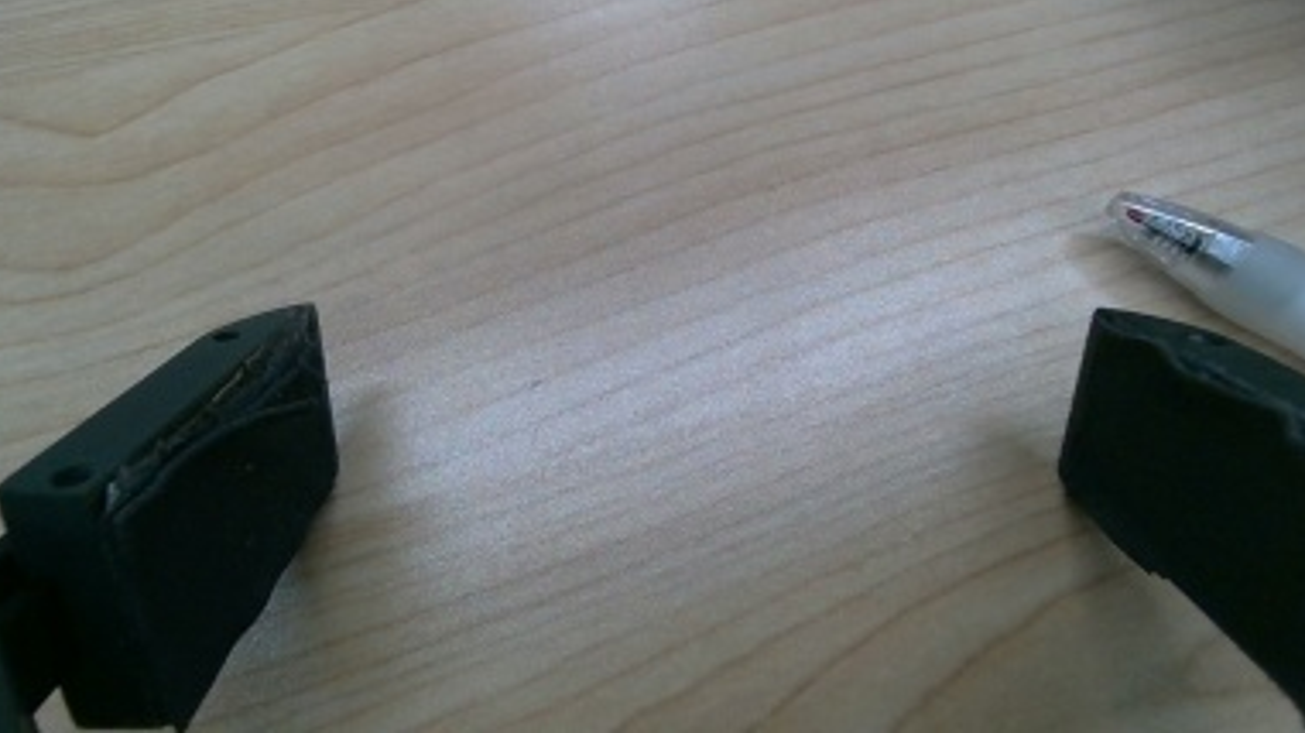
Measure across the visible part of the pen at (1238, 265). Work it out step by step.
True size ≈ 1.1 cm
Edges: (1217, 308), (1254, 235)
Size in the image = √((1254 - 1217)² + (308 - 235)²) = 82 px
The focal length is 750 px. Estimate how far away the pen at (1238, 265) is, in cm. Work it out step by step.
Depth = focal length · true size / size in the image = 750 · 1.1 / 82 = 10.1 cm
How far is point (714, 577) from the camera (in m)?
0.090
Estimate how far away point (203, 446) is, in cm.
6.4
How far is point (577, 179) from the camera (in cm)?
11.4
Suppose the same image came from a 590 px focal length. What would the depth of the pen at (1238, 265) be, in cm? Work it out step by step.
Depth = focal length · true size / size in the image = 590 · 1.1 / 82 = 7.9 cm
